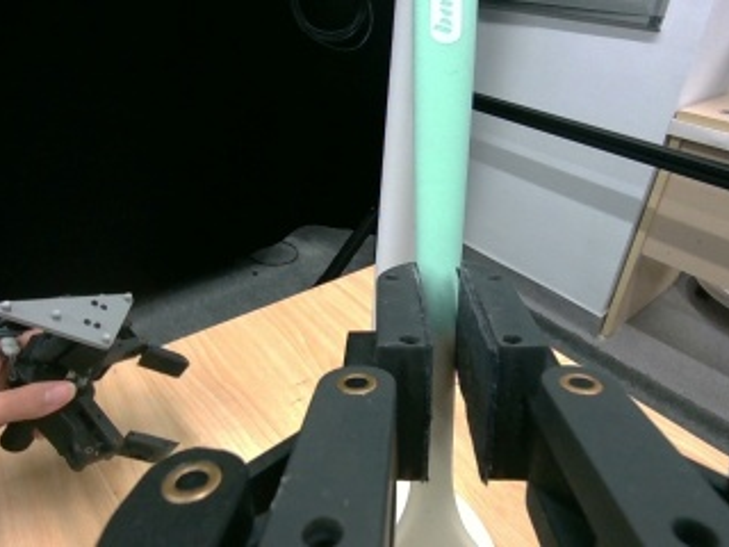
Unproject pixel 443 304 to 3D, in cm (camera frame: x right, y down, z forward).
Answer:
(1.7, 0.7, 10.4)

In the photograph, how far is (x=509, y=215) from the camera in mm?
1712

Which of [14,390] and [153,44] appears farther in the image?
[153,44]

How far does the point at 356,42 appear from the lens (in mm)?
1615

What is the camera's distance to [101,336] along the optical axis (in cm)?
37.4

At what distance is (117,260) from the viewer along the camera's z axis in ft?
4.85

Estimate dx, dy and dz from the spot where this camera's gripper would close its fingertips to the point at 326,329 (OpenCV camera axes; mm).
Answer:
(-63, 65, 525)

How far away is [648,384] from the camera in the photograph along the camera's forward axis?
4.583ft

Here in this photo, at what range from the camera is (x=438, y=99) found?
0.09 meters

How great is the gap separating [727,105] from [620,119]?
0.28 metres

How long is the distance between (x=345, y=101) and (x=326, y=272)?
59.2cm

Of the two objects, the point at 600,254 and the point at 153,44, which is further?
the point at 600,254

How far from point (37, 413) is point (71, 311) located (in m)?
0.07

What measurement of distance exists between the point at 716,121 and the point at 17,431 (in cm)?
144.6

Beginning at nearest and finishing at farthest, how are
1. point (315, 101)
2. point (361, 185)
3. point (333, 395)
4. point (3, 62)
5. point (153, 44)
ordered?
point (333, 395) < point (3, 62) < point (153, 44) < point (315, 101) < point (361, 185)

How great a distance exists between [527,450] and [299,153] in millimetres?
1699

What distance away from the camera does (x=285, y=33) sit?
1457 mm

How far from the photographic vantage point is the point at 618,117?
1311 millimetres

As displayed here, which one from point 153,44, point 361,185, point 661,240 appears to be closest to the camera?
point 153,44

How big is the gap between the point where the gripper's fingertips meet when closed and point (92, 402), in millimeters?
373

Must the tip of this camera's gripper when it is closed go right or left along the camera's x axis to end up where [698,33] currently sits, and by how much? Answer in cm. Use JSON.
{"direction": "right", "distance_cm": 76.4}

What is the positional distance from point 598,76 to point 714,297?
92.5cm

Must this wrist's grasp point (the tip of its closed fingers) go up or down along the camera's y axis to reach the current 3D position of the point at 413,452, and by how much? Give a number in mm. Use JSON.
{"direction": "down", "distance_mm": 23}

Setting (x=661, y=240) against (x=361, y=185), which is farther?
(x=361, y=185)

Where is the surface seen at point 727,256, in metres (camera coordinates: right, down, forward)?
(0.955, -0.045, 1.234)

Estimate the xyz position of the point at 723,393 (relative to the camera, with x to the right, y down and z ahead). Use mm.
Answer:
(1048, 350, 1372)

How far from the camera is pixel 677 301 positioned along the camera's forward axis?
1.77 meters
